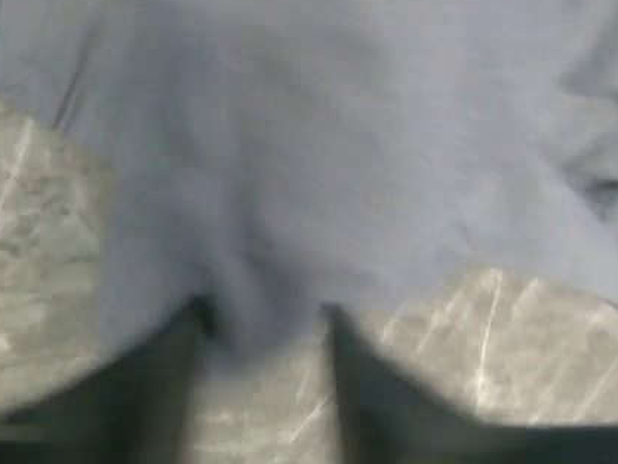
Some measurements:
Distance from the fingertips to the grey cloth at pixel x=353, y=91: 10.6 cm.
